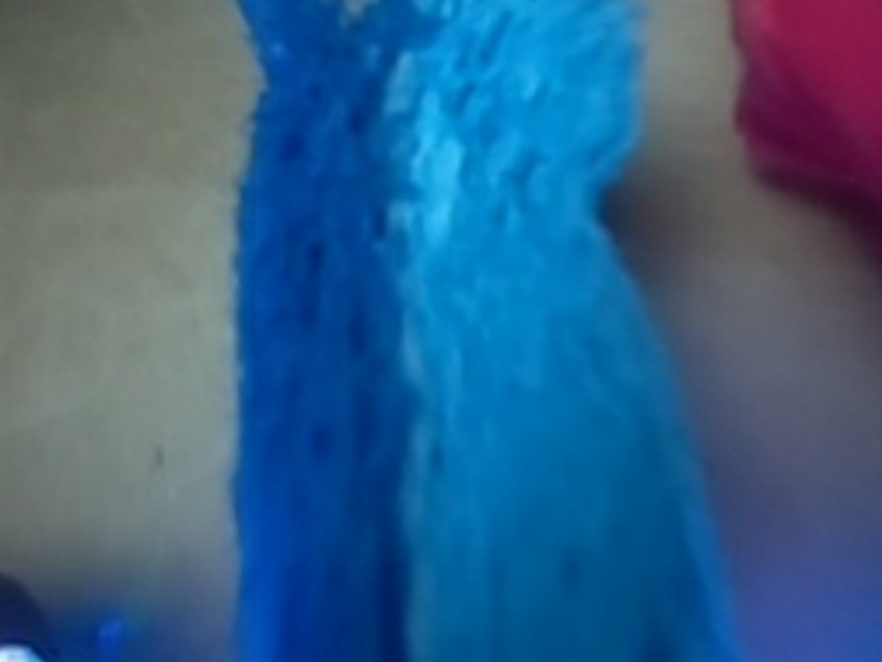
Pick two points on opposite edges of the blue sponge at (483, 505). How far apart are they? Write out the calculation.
Physical size ~ 1.9 cm
Edge pixels: (239, 531), (698, 483)
Apparent size = sqrt((698 - 239)**2 + (531 - 483)**2) = 462 px
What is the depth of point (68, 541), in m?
0.073
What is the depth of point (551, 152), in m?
0.052
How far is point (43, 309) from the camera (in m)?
0.078
